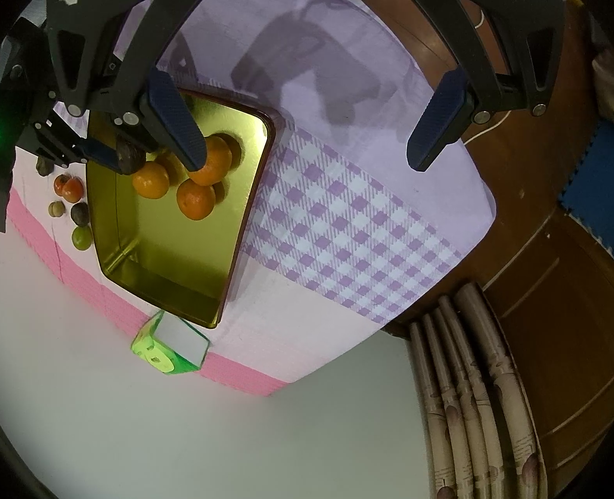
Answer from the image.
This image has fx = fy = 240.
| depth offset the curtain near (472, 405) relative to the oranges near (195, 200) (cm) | 36.9 |
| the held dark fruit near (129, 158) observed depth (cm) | 14.3 |
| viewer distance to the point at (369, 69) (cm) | 14.1 |
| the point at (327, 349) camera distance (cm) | 34.3 |
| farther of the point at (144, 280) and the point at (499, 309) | point at (499, 309) |
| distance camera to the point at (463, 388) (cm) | 62.6 |
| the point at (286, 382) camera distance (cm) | 43.0 |
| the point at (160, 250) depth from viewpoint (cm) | 25.4 |
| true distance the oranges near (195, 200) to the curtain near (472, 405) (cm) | 96.4 |
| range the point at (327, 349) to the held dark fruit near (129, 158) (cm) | 34.6 |
